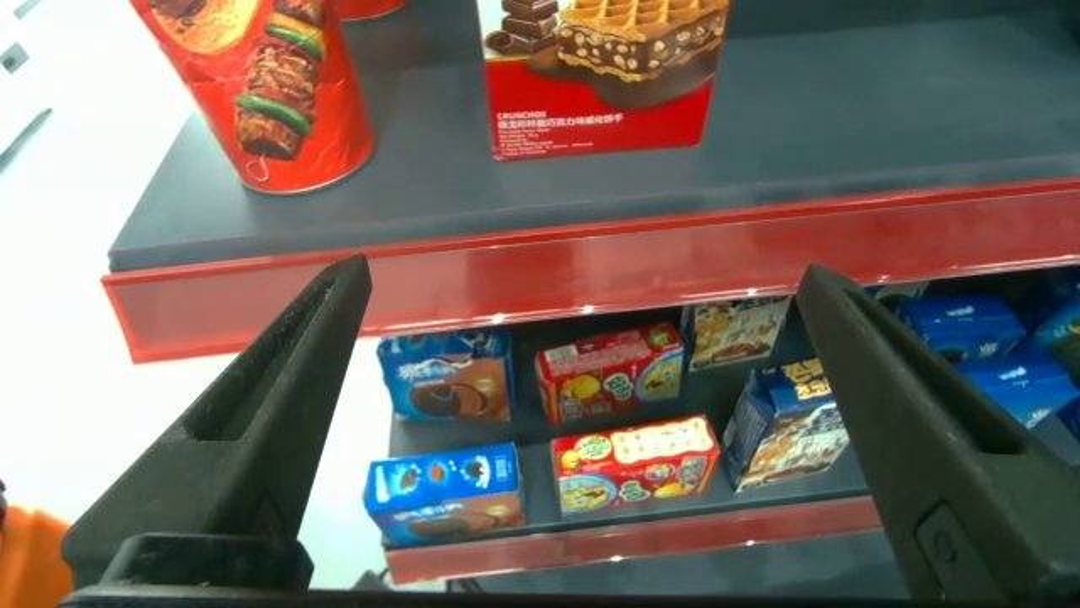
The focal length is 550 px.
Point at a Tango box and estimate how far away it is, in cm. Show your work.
Location: (598, 65)
Edge pixels: (486, 80), (712, 80)
Span in pixels = 712 - 486 = 226 px
True span ≈ 9.6 cm
Depth = focal length × true span / span in pixels = 550 × 9.6 / 226 = 23.4 cm
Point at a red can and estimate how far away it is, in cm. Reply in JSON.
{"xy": [257, 51], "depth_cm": 20.8}
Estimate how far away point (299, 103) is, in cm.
22.6
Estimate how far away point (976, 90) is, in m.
0.279
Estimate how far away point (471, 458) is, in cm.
49.7
